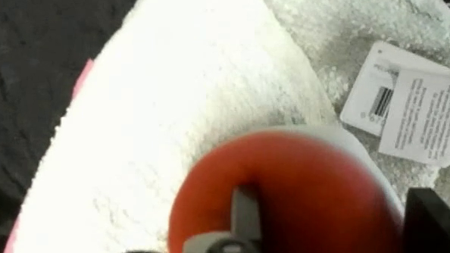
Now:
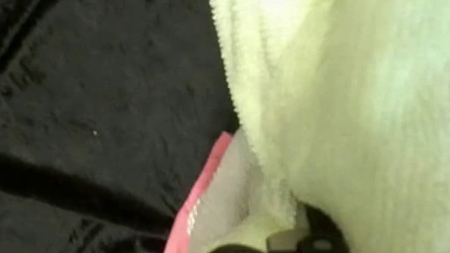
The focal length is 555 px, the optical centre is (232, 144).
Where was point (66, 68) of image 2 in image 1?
out of view
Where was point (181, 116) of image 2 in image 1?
[23, 34]
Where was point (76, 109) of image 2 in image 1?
out of view
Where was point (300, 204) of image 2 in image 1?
moved
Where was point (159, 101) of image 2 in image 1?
out of view
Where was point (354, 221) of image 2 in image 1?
moved
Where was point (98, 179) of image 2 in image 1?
out of view
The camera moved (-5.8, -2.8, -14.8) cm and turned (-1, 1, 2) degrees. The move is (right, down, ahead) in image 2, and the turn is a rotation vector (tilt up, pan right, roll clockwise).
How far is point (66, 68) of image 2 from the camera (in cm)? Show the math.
In image 1: out of view, so can't triangulate
Estimated depth ≈ 36.8 cm
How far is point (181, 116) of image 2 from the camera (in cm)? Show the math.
In image 1: (23, 34)
Lens distortion: small
With the camera's turn undone = (23, 34) rotated by (1, -1, -2) degrees = (7, 31)
Shift in x = 7 - 181 = -174 px
Pixels from centre = 7 - 232 = -225 px
Depth = (focal length · move right - pixels from centre · move ahead) / shift = (555 · (-5.8) - (-225) · (-14.8)) / (-174) = (-3219 - 3330) / (-174) = -6549 / (-174) = 37.6 cm
